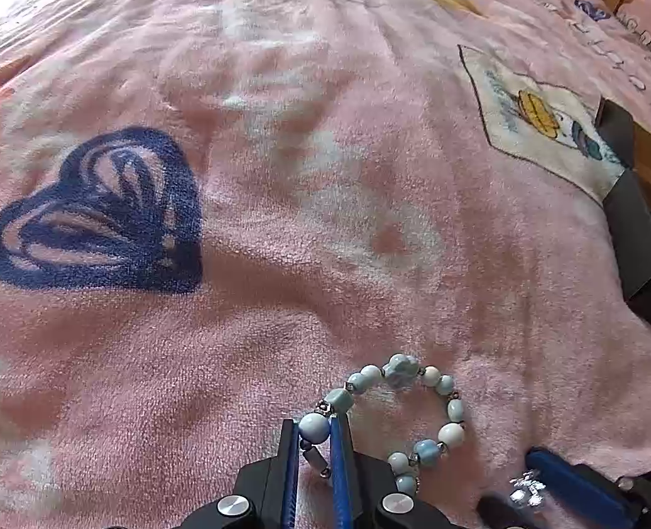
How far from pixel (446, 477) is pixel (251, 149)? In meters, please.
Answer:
0.175
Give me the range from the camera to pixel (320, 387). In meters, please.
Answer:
0.134
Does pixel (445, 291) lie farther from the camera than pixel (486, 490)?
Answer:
Yep
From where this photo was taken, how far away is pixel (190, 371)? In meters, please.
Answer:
0.130
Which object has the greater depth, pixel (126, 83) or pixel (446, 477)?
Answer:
pixel (126, 83)
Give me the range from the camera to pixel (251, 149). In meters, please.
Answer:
0.192
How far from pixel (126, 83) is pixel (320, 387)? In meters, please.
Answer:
0.233
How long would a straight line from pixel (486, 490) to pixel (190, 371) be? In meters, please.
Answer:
0.122
